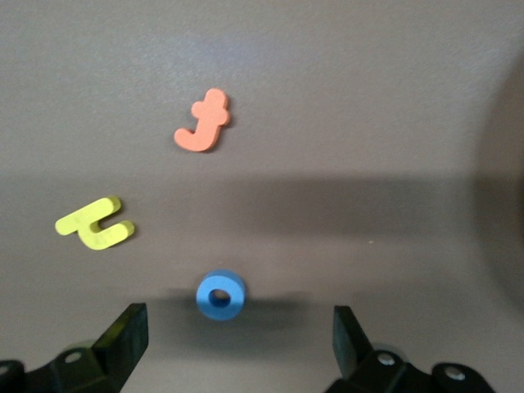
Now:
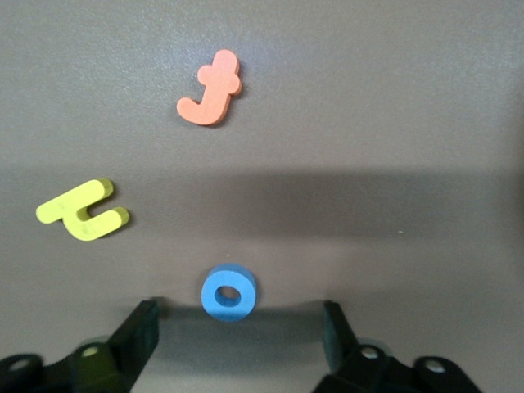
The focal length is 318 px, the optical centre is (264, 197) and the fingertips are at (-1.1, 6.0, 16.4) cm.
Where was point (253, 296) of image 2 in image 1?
[242, 298]
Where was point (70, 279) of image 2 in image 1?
[83, 283]
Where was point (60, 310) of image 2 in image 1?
[74, 310]
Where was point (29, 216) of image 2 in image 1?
[48, 228]
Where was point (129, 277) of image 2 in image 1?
[134, 281]
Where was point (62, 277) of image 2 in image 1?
[76, 281]
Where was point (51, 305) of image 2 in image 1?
[67, 305]
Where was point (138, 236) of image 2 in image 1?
[142, 245]
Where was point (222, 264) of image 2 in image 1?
[214, 270]
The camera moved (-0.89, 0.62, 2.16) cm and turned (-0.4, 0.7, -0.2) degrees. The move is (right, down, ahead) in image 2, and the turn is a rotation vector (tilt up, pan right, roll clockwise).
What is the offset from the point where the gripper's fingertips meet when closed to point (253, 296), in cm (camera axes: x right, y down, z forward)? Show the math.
In image 1: (242, 298)
Lens distortion: small
Corrected for the turn = (242, 298) rotated by (0.4, -0.7, 0.2) degrees = (238, 296)
Parallax in x = 238 - 253 = -15 px
Pixels from centre = 238 - 264 = -26 px
Depth = (focal length * move right - pixels from centre * move ahead) / parallax = (318 * (-0.89) - (-26) * 2.16) / (-15) = (-283.02 - (-56.16)) / (-15) = -226.86 / (-15) = 15.1 cm
Right of the camera = (x - centre x) * depth / focal length = (253 - 264) * 15.1 / 318 = -0.5 cm
Down from the camera = (y - centre y) * depth / focal length = (296 - 197) * 15.1 / 318 = 4.7 cm
Offset = (right, down, depth) - fingertips = (-0.5, 4.7, 15.1) - (-1.1, 6.0, 16.4) = (0.6, -1.3, -1.3) cm
Between the fingers? maybe
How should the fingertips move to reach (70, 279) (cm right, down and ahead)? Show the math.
In image 1: (83, 283)
Lens distortion: small
Corrected for the turn = (83, 283) rotated by (0.4, -0.7, 0.2) degrees = (78, 281)
Parallax in x = 78 - 70 = 8 px, too small to triangulate
Estimated depth ~ 15.0 cm
Right of the camera ~ -9.3 cm
Down from the camera ~ 3.9 cm
Offset = (right, down, depth) - fingertips = (-9.3, 3.9, 15.0) - (-1.1, 6.0, 16.4) = (-8.2, -2.1, -1.4) cm
Between the fingers? no
